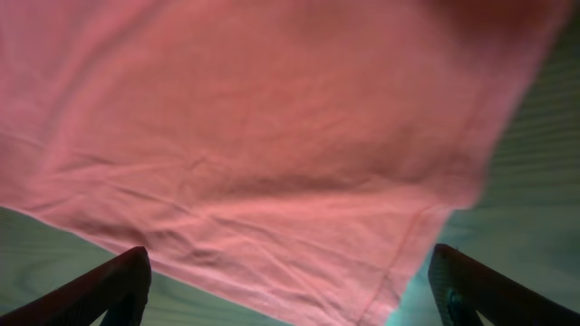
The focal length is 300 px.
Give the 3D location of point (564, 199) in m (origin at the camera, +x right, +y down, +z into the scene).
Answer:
(0.161, 0.022, 0.169)

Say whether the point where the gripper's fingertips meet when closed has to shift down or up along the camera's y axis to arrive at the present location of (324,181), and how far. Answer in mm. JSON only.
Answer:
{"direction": "up", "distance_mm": 21}

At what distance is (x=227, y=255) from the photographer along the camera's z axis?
251 mm

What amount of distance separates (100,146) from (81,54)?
0.233 feet

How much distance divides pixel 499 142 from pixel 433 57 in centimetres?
6.2

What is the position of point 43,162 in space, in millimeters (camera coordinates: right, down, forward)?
(-223, 1, 266)

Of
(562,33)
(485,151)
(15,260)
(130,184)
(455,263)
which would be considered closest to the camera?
(455,263)

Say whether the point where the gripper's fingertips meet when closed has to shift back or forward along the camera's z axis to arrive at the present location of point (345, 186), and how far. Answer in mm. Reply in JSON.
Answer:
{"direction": "forward", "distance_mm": 106}

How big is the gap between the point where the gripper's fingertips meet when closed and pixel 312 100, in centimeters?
11.5

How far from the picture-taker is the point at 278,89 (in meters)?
0.185

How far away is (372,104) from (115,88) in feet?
0.599

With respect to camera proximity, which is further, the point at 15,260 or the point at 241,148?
the point at 15,260

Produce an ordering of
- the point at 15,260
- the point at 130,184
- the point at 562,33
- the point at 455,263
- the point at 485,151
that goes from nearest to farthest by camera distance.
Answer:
the point at 455,263 → the point at 562,33 → the point at 485,151 → the point at 130,184 → the point at 15,260

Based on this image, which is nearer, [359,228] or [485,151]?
[485,151]

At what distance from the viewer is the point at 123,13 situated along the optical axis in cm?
19.2

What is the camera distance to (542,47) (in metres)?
0.145

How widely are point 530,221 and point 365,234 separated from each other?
0.100m

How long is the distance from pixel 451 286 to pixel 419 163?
0.110 metres

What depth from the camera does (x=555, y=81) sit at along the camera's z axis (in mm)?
149

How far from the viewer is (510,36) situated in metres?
0.146

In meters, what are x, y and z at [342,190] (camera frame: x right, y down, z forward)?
(0.038, 0.020, 0.202)

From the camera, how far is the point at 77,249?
0.999 feet

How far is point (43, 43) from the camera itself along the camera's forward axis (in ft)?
0.712

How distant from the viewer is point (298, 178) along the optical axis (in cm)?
20.6

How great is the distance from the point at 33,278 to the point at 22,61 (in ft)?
0.875

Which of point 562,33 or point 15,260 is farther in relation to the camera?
point 15,260

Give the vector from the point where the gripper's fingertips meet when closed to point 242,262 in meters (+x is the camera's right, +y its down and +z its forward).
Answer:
(-0.038, 0.051, 0.155)
